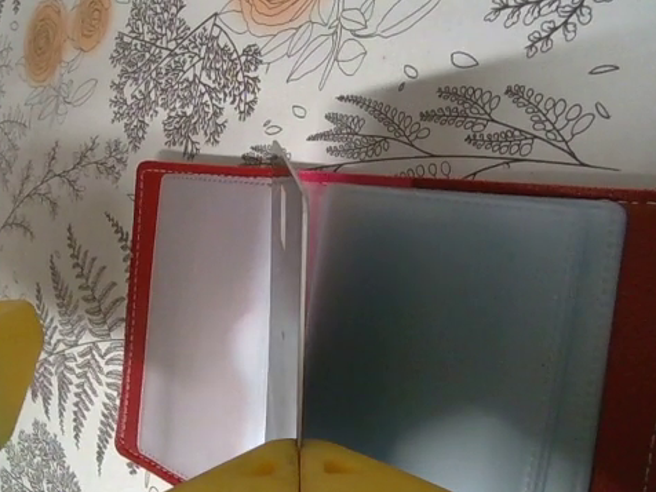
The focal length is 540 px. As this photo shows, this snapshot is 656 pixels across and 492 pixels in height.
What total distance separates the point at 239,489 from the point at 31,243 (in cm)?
21.8

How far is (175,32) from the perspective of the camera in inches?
7.35

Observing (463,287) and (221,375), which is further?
(221,375)

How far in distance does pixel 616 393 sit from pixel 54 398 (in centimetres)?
21.6

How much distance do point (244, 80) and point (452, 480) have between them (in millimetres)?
125

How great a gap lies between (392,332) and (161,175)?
0.095 metres

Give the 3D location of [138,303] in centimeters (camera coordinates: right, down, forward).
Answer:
(-6.5, 2.0, 18.1)

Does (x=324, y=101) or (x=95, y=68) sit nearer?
(x=324, y=101)

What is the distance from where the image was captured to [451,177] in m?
0.125

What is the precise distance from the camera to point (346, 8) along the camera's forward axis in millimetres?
145

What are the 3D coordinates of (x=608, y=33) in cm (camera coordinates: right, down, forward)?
(5.4, -4.1, 10.8)

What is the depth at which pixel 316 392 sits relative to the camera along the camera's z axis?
0.139 metres

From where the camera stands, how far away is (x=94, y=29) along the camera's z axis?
218mm

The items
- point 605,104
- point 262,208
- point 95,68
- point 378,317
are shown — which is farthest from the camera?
point 95,68

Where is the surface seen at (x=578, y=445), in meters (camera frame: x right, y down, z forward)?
(0.048, 0.038, 0.105)

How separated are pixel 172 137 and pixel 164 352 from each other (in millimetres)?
74

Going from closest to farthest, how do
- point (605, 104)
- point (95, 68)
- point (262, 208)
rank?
point (605, 104), point (262, 208), point (95, 68)

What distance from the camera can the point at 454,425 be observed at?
118mm

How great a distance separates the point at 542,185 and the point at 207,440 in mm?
120

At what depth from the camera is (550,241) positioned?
10.8 cm

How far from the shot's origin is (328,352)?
137 millimetres

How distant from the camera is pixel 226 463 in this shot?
0.079 metres
